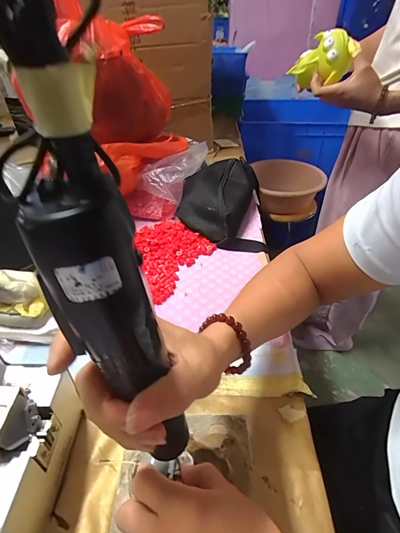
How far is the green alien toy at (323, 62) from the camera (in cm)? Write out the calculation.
Opposite edges: (346, 32), (300, 90)
Real size ≈ 15.0 cm
Size in the image = sqrt((346 - 300)^2 + (90 - 32)^2) = 74 px
Focal length ≈ 310 px
Depth = focal length * real size / size in the image = 310 * 15.0 / 74 = 62.8 cm
